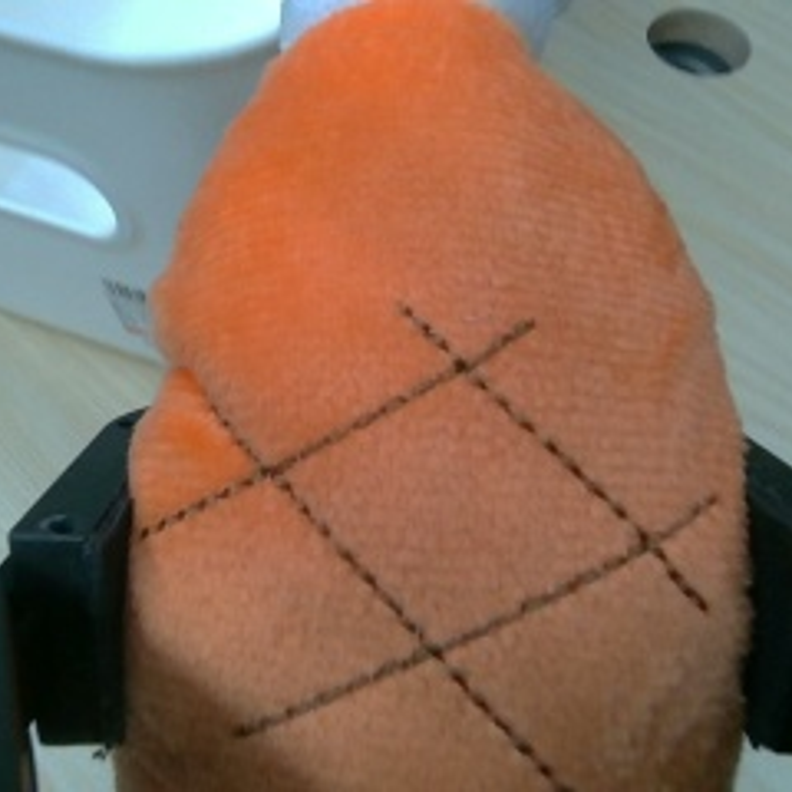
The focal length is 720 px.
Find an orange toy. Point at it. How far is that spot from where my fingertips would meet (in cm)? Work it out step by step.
Where the fingertips would meet: pixel (398, 450), depth ≈ 11.2 cm
Orange toy: pixel (437, 410), depth ≈ 6.6 cm
Forward = object depth - fingertip depth = 6.6 - 11.2 = -4.6 cm
Right of the fingertips ≈ 0.0 cm
Down from the fingertips ≈ -0.7 cm
Total distance = sqrt(forward^2 + right^2 + down^2) = sqrt((-4.6)^2 + 0.0^2 + (-0.7)^2) = 4.7 cm
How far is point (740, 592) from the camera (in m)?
0.070
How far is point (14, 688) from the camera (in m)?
0.056
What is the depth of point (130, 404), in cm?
26.4
